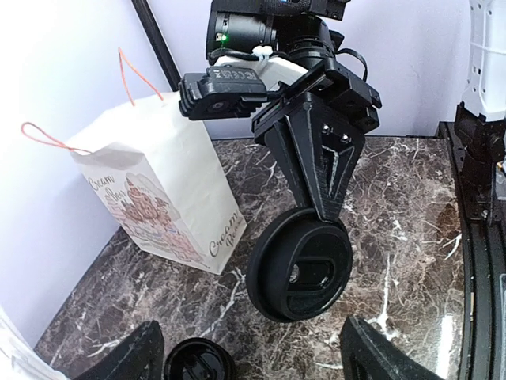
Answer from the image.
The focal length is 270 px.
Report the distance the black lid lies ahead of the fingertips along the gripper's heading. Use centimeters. The black lid is 12.0 centimeters ahead.
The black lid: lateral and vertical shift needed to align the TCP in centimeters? That's 6.4 centimeters to the left and 22.8 centimeters down.
